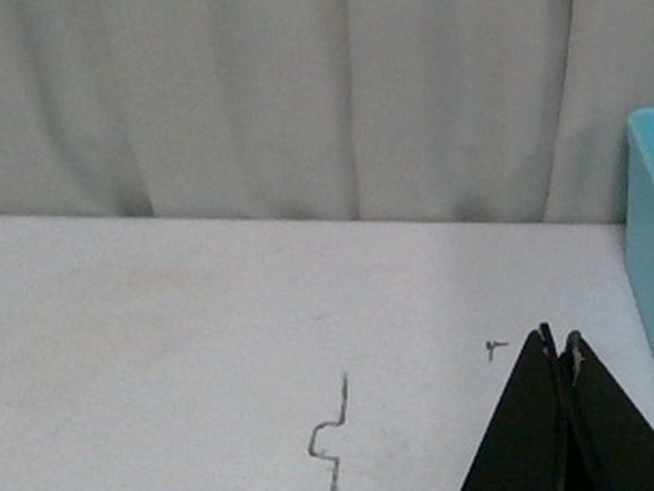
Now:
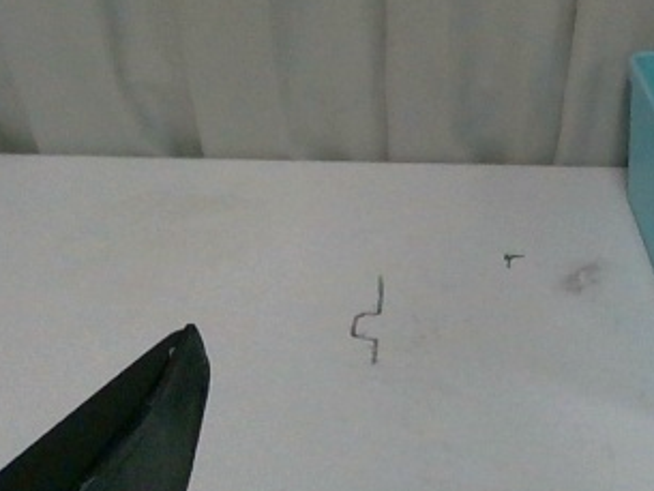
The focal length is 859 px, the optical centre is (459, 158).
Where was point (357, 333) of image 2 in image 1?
[315, 450]
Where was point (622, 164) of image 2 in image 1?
[620, 222]
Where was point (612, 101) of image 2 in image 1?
[608, 158]
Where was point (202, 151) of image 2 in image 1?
[152, 209]
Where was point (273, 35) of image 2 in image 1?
[221, 90]
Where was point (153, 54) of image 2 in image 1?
[88, 109]
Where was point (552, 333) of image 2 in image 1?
hidden
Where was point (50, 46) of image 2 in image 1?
out of view
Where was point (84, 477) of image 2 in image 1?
on the gripper
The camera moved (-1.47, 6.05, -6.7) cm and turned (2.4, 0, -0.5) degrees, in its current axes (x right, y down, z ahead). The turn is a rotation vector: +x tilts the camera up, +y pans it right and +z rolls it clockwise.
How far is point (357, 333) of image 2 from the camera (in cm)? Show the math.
Match in image 1: (315, 450)
Lens distortion: small
Without the rotation = (315, 450) rotated by (-2.4, 0, 0.5) degrees = (310, 489)
Disparity in y = 489 - 333 = 156 px
Pixels from centre = 489 - 158 = 331 px
Depth = (focal length * move down - pixels from centre * move ahead) / disparity = (859 * 6.05 - 331 * (-6.7)) / 156 = (5196.95 - (-2217.7)) / 156 = 7414.65 / 156 = 47.5 cm
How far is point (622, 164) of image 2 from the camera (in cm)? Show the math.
Match in image 1: (620, 222)
Lens distortion: small
Without the rotation = (620, 222) rotated by (-2.4, 0, 0.5) degrees = (620, 260)
Disparity in y = 260 - 164 = 96 px
Pixels from centre = 260 - 158 = 102 px
Depth = (focal length * move down - pixels from centre * move ahead) / disparity = (859 * 6.05 - 102 * (-6.7)) / 96 = (5196.95 - (-683.4)) / 96 = 5880.35 / 96 = 61.3 cm
